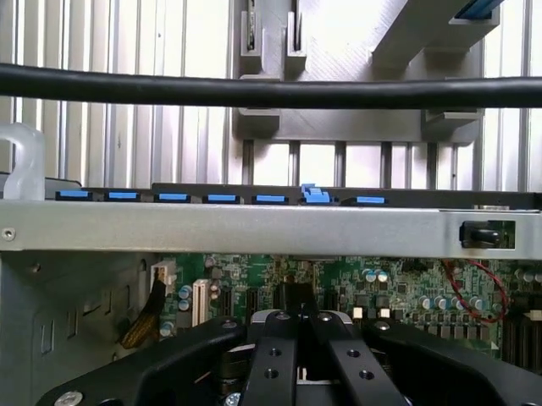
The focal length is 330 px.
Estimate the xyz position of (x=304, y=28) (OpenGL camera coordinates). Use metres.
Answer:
(0.026, 0.139, -0.258)

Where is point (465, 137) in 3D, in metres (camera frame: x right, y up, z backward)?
(0.166, 0.059, -0.282)

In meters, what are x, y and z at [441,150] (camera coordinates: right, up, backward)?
(0.148, 0.048, -0.287)

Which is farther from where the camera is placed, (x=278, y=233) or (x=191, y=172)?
(x=191, y=172)

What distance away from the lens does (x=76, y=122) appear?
285 millimetres

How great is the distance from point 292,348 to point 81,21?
32.6 cm

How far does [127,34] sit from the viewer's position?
0.936 feet

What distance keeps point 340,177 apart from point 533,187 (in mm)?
169

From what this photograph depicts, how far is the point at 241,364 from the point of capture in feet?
0.33

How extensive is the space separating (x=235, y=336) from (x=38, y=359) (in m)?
0.10

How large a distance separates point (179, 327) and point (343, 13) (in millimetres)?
294

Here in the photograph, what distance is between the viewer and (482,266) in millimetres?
261

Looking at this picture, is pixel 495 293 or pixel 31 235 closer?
pixel 31 235

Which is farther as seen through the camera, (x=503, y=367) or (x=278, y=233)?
(x=278, y=233)

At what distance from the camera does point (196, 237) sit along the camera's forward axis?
4.46 inches

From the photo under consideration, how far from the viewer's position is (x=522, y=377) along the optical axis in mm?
78

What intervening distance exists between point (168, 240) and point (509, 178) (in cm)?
30.1

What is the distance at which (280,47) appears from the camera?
27.7 centimetres

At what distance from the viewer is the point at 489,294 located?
0.26 m

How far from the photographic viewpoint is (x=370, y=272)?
0.26 metres

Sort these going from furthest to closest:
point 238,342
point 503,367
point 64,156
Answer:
1. point 64,156
2. point 238,342
3. point 503,367

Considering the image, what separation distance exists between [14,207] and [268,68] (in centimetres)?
21.9

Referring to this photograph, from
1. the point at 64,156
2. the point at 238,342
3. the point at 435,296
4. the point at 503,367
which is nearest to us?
the point at 503,367
